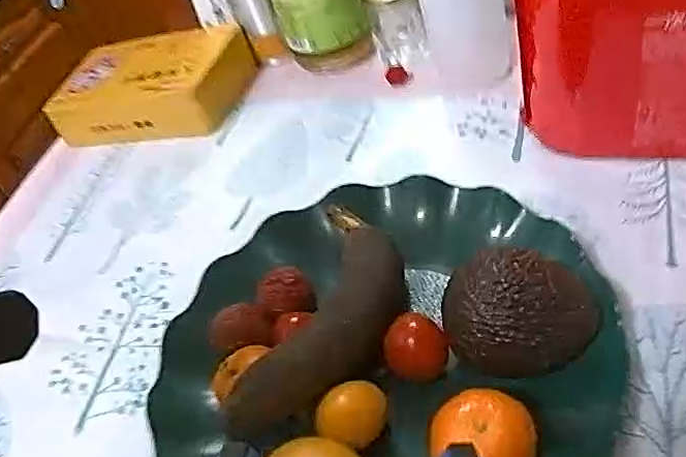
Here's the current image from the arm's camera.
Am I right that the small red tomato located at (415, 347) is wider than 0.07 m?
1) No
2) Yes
1)
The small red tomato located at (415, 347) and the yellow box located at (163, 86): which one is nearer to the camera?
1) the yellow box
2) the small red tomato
2)
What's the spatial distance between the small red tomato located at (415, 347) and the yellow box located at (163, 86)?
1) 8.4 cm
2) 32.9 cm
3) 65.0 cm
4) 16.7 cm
2)
